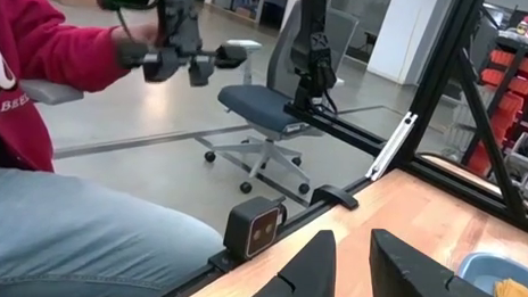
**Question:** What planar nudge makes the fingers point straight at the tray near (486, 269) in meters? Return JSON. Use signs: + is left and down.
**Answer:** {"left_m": -0.198, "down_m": 0.201}

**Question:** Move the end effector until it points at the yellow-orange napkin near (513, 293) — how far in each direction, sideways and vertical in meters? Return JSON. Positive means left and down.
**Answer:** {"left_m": -0.213, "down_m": 0.207}

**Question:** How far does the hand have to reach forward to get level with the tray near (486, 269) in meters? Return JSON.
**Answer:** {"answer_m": 0.285}

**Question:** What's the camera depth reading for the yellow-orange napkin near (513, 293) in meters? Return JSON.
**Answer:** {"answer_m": 0.413}

